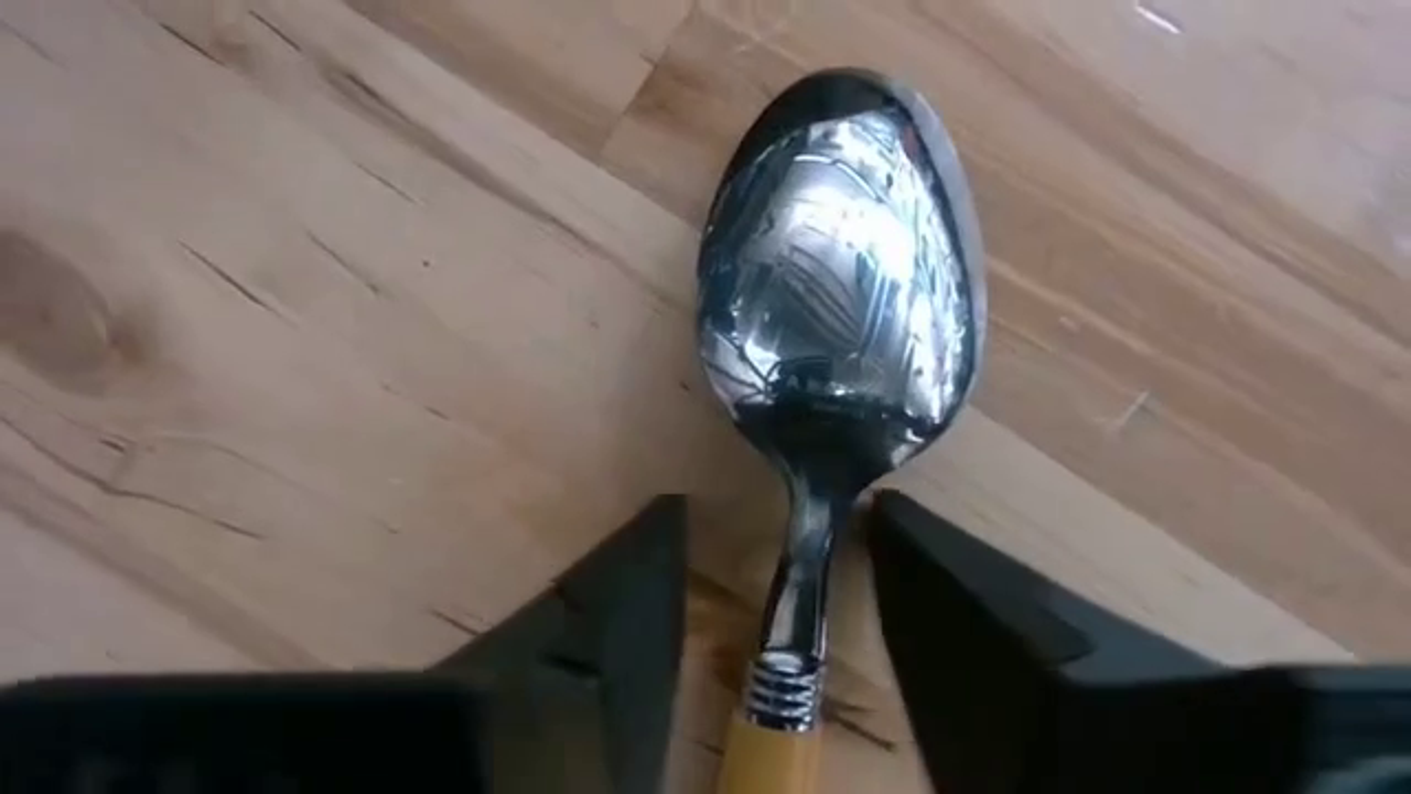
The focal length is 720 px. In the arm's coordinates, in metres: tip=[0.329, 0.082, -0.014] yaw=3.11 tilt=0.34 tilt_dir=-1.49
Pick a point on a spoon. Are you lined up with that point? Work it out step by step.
Spoon: at (834, 287)
Spot straight below the gripper: (787, 522)
Error right in the picture ≈ 0.004 m
Error up in the picture ≈ 0.032 m
Picture right, in the arm's axes = (cos(yaw), sin(yaw)) = (cos(3.11), sin(3.11)) = (-1.000, 0.032)
Picture up, in the arm's axes = (-sin(yaw), cos(yaw)) = (-0.032, -1.000)
Move = error right * picture right + error up * picture up = 0.004 * (-1.000, 0.032) + 0.032 * (-0.032, -1.000) = (-0.005, -0.032) m
New position = tip + move = (0.329, 0.082) + (-0.005, -0.032) = (0.324, 0.050) m
Length of the move = sqrt((-0.005)^2 + (-0.032)^2) = 0.032 m
Lined up (within 0.02 m)? 0.032 >= 0.02, so no
